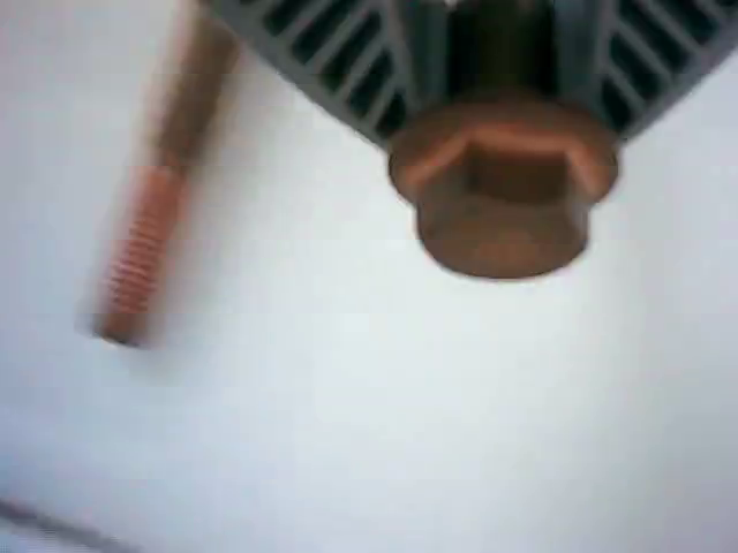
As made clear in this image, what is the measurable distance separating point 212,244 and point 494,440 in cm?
13.0

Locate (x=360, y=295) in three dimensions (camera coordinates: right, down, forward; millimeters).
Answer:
(-3, 7, 188)

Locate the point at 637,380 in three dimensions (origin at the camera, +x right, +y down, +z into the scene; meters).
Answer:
(0.103, 0.040, 0.201)

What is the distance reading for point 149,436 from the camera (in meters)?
0.199

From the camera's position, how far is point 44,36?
160 mm

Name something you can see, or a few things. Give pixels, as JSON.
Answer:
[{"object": "bolt", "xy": [502, 190]}]

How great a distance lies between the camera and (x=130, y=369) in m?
0.192

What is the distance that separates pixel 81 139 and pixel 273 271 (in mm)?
75

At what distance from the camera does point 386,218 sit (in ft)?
0.593

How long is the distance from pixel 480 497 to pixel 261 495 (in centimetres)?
8.8

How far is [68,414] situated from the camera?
7.70 inches

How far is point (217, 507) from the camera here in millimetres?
208

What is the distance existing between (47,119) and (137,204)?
0.126ft

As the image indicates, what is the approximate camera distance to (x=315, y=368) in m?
0.195

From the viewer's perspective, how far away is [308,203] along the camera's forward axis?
7.03 inches
